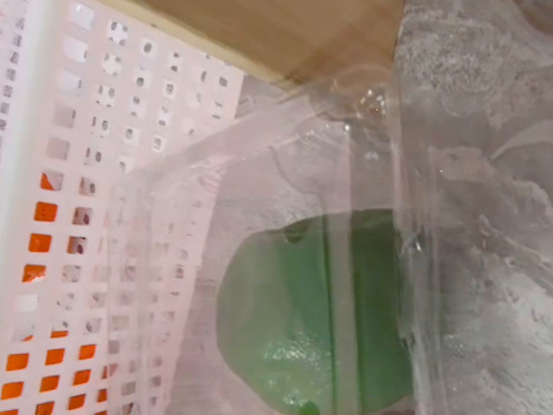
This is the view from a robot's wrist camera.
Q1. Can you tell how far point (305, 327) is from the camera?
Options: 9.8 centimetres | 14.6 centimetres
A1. 14.6 centimetres

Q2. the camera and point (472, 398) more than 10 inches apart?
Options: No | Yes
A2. No

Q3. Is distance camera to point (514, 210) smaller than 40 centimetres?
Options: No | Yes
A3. Yes

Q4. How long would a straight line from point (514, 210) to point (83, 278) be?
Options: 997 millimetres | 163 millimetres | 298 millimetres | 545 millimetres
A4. 163 millimetres

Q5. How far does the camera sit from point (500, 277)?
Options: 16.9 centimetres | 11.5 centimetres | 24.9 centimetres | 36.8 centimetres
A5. 16.9 centimetres

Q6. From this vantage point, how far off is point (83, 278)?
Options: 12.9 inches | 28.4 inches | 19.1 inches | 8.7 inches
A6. 8.7 inches

